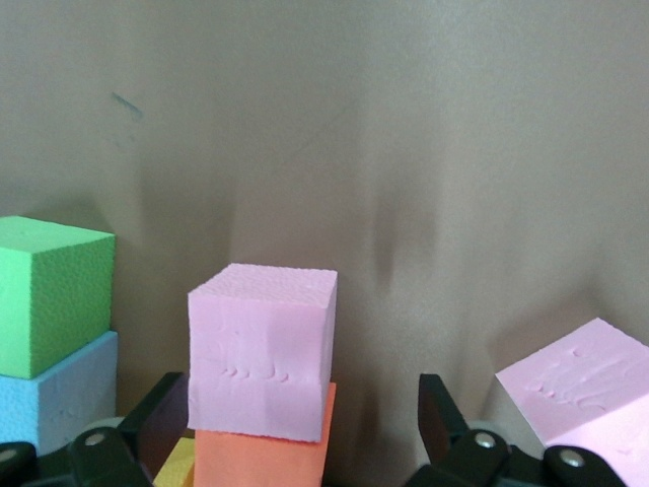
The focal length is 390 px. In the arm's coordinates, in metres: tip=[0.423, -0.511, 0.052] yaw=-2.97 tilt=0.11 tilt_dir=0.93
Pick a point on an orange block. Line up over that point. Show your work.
Orange block: pixel (230, 461)
Where the gripper would land: (303, 396)
Gap right in the picture ~ -0.034 m
Gap up in the picture ~ -0.033 m
Picture right, in the arm's axes = (cos(yaw), sin(yaw)) = (cos(-2.97), sin(-2.97)) = (-0.985, -0.171)
Picture up, in the arm's axes = (-sin(yaw), cos(yaw)) = (0.171, -0.985)
Move = gap right * picture right + gap up * picture up = -0.034 * (-0.985, -0.171) + (-0.033) * (0.171, -0.985) = (0.028, 0.038) m
Target = tip + move = (0.423, -0.511) + (0.028, 0.038) = (0.451, -0.473) m
Distance to move = sqrt(0.028**2 + 0.038**2) = 0.047 m
Lined up to begin with (within 0.02 m)? 0.047 >= 0.02, so no
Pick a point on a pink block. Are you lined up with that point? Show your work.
Pink block: pixel (260, 319)
Where the gripper would land: (303, 396)
Gap right in the picture ~ -0.016 m
Gap up in the picture ~ 0.034 m
Picture right, in the arm's axes = (cos(yaw), sin(yaw)) = (cos(-2.97), sin(-2.97)) = (-0.985, -0.171)
Picture up, in the arm's axes = (-sin(yaw), cos(yaw)) = (0.171, -0.985)
Move = gap right * picture right + gap up * picture up = -0.016 * (-0.985, -0.171) + 0.034 * (0.171, -0.985) = (0.022, -0.031) m
Target = tip + move = (0.423, -0.511) + (0.022, -0.031) = (0.445, -0.542) m
Distance to move = sqrt(0.022**2 + (-0.031)**2) = 0.038 m
Lined up (within 0.02 m)? 0.038 >= 0.02, so no
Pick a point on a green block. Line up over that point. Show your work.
Green block: pixel (55, 266)
Where the gripper would land: (303, 396)
Gap right in the picture ~ -0.117 m
Gap up in the picture ~ 0.052 m
Picture right, in the arm's axes = (cos(yaw), sin(yaw)) = (cos(-2.97), sin(-2.97)) = (-0.985, -0.171)
Picture up, in the arm's axes = (-sin(yaw), cos(yaw)) = (0.171, -0.985)
Move = gap right * picture right + gap up * picture up = -0.117 * (-0.985, -0.171) + 0.052 * (0.171, -0.985) = (0.124, -0.031) m
Target = tip + move = (0.423, -0.511) + (0.124, -0.031) = (0.547, -0.542) m
Distance to move = sqrt(0.124**2 + (-0.031)**2) = 0.128 m
Lined up to begin with (within 0.02 m)? 0.128 >= 0.02, so no
